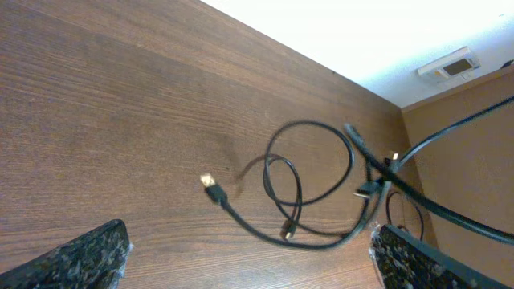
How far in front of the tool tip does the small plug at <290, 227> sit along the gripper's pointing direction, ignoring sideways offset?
Roughly 0.268m.
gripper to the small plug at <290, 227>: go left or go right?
Right.
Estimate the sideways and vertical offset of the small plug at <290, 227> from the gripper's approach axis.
0.056m to the right and 0.252m down.
